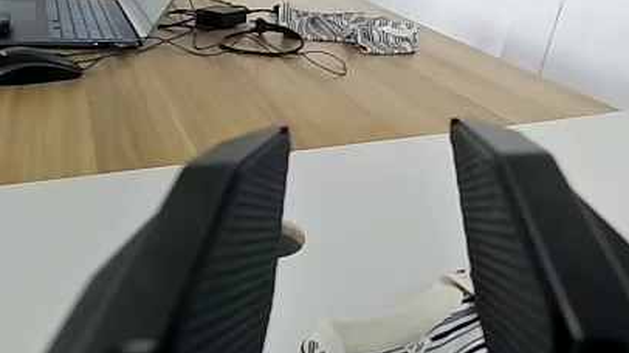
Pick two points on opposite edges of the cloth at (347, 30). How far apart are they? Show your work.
Real size ≈ 32.7 cm
Edges: (278, 18), (417, 42)
Apparent size = √((417 - 278)² + (42 - 18)²) = 141 px
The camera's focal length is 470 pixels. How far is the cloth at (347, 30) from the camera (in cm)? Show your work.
Distance = focal length · real size / apparent size = 470 · 32.7 / 141 = 109.0 cm
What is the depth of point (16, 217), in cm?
35.4
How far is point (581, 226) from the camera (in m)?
0.064
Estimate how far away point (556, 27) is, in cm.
147.5
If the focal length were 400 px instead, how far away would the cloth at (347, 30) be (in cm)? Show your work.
Distance = focal length · real size / apparent size = 400 · 32.7 / 141 = 92.8 cm
